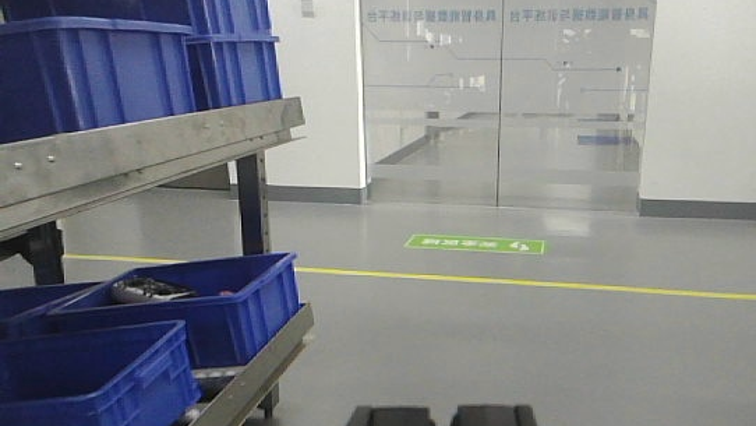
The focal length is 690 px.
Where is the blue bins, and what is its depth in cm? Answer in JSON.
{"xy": [195, 306], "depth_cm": 154.9}
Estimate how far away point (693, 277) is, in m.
3.24
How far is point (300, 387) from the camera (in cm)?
221.1
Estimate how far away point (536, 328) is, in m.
2.67
